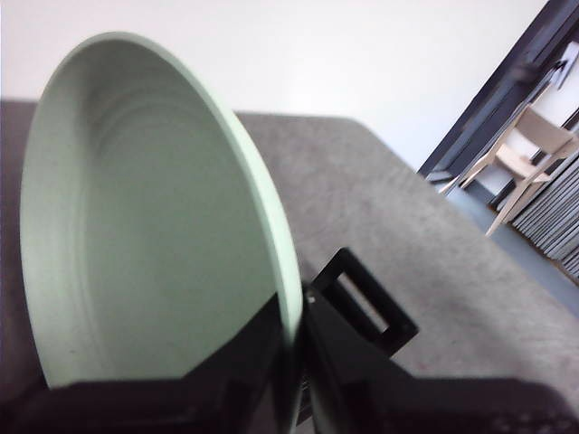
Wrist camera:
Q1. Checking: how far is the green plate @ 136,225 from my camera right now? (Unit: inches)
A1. 7.8

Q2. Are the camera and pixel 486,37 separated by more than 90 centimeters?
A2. yep

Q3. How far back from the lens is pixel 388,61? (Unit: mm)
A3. 937

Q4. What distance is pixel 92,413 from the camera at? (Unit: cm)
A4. 5.3

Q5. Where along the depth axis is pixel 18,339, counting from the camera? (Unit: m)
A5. 0.318

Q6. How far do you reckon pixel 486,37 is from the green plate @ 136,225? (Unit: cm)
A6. 121.7

